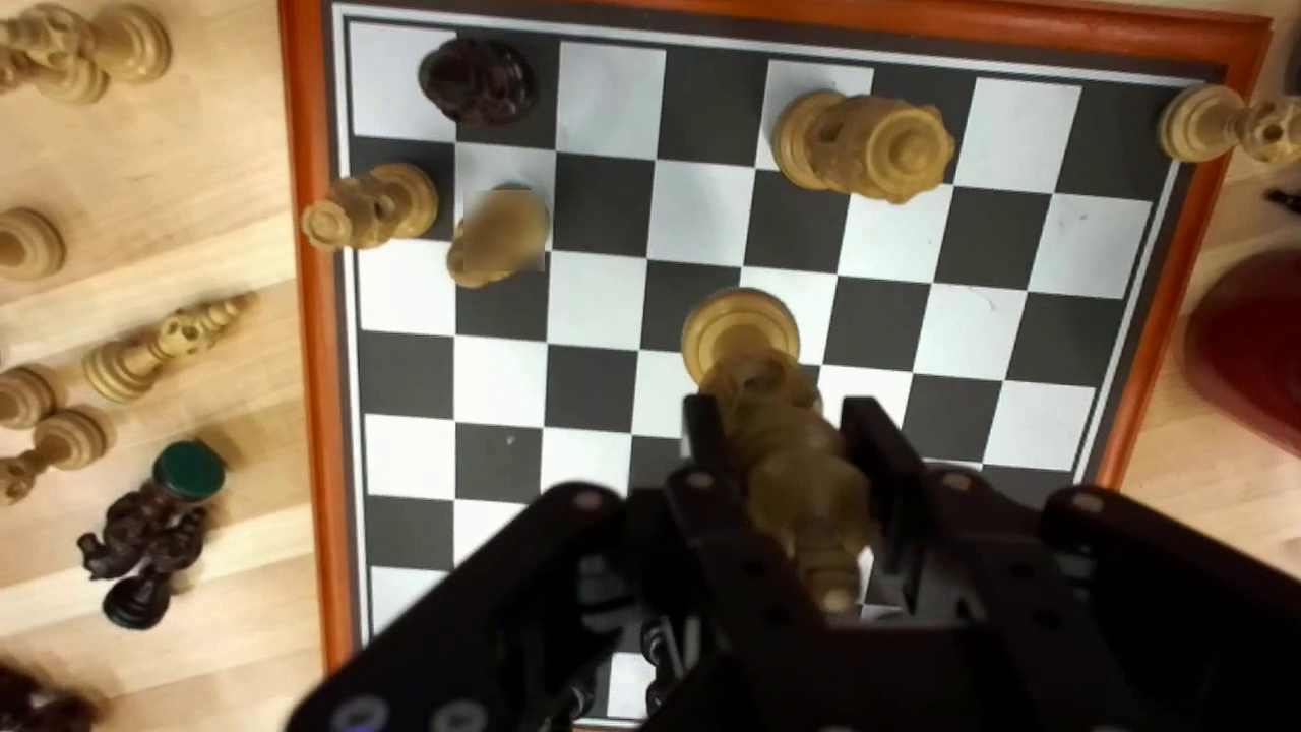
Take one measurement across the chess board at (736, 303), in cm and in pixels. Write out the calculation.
Real span ≈ 37.6 cm
Endpoints: (305, 331), (1187, 274)
Span in the image = √((1187 − 305)² + (331 − 274)²) = 884 px
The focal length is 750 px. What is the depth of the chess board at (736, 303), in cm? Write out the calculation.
Distance from the camera = focal length × real span ÷ span in the image = 750 × 37.6 ÷ 884 = 31.9 cm
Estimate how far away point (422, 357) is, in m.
0.323
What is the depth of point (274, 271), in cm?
33.1
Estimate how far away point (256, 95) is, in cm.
30.8
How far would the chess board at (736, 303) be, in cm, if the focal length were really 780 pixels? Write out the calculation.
Distance from the camera = focal length × real span ÷ span in the image = 780 × 37.6 ÷ 884 = 33.2 cm
